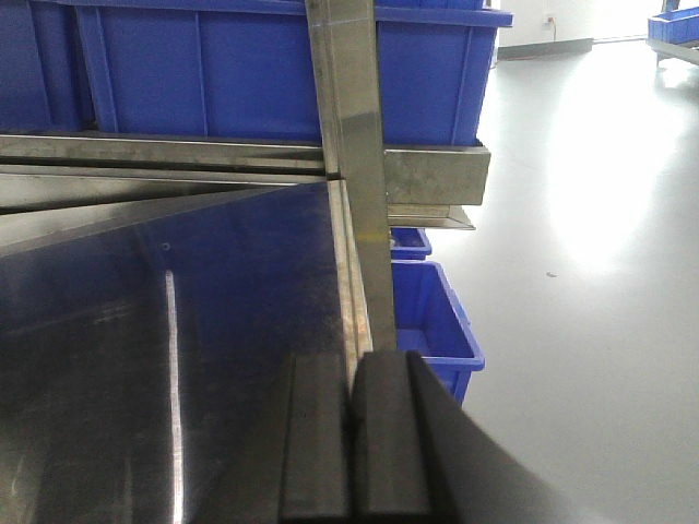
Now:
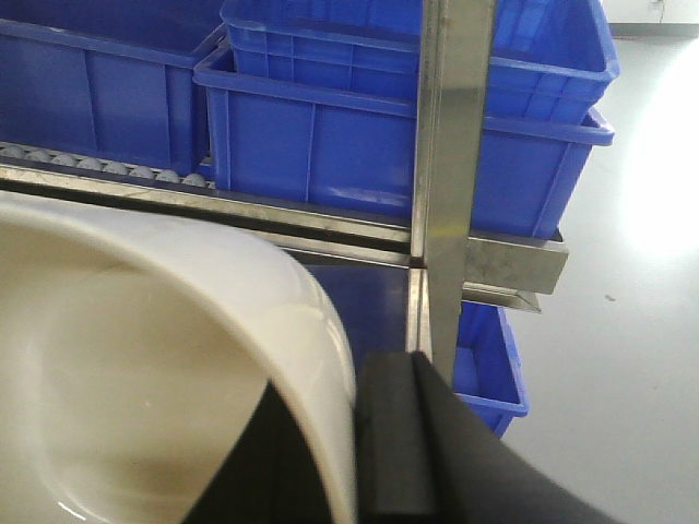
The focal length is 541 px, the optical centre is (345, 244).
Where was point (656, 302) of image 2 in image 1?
[596, 276]
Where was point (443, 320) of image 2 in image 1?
[372, 239]
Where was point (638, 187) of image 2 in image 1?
[560, 180]
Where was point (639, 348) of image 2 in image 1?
[588, 319]
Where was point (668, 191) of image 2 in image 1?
[588, 180]
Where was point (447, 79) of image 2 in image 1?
out of view
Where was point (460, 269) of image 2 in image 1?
[380, 173]
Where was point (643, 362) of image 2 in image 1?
[594, 331]
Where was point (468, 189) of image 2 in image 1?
[372, 73]
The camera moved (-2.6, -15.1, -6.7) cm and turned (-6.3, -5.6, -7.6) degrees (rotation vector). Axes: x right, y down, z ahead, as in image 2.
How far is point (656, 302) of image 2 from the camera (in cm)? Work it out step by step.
In image 1: (596, 276)
Lens distortion: small
With the camera's turn undone = (596, 276) rotated by (6.3, 5.6, 7.6) degrees = (659, 255)
Parallax in y = 255 - 302 = -47 px
Pixels from centre = 255 - 244 = 11 px
Depth = (focal length * move down - pixels from centre * move ahead) / parallax = (541 * (-15.1) - 11 * (-6.7)) / (-47) = (-8169.1 - (-73.7)) / (-47) = -8095.4 / (-47) = 172.2 cm
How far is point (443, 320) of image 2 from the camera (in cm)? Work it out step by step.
In image 1: (372, 239)
Lens distortion: small
With the camera's turn undone = (372, 239) rotated by (6.3, 5.6, 7.6) degrees = (430, 186)
Parallax in y = 186 - 320 = -134 px
Pixels from centre = 186 - 244 = -58 px
Depth = (focal length * move down - pixels from centre * move ahead) / parallax = (541 * (-15.1) - (-58) * (-6.7)) / (-134) = (-8169.1 - 388.6) / (-134) = -8557.7 / (-134) = 63.9 cm
